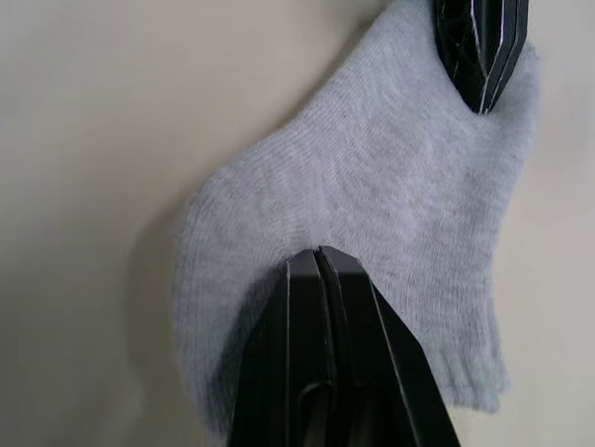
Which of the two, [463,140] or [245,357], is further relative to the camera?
[463,140]

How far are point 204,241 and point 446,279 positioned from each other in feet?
0.248

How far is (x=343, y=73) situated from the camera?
11.6 centimetres

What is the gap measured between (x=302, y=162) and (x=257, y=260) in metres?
0.030

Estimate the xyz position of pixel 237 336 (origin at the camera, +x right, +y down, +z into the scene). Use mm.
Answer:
(-12, 24, 74)

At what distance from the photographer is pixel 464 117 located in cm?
13.9

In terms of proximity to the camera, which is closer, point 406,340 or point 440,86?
point 406,340

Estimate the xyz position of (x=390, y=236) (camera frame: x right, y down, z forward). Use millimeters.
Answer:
(28, 5, 109)

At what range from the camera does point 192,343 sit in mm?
70

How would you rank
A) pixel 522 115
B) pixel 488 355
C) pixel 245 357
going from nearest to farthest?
pixel 245 357, pixel 488 355, pixel 522 115

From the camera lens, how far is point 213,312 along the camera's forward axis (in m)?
0.073

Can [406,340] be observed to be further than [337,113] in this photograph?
No

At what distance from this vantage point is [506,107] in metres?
0.145

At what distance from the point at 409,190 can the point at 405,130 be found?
0.070 ft

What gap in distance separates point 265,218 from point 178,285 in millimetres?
24

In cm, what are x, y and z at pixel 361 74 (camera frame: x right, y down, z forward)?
(2.1, -4.8, 11.8)

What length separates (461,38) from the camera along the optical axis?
0.134 m

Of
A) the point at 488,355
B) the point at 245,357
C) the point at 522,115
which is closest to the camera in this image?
the point at 245,357

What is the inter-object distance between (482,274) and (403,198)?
0.113 ft

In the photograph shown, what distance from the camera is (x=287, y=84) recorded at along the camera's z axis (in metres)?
0.112

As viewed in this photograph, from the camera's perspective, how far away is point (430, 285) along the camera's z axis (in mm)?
109

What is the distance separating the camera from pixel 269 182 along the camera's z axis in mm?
87

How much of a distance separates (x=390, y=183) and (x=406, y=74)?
0.043 metres
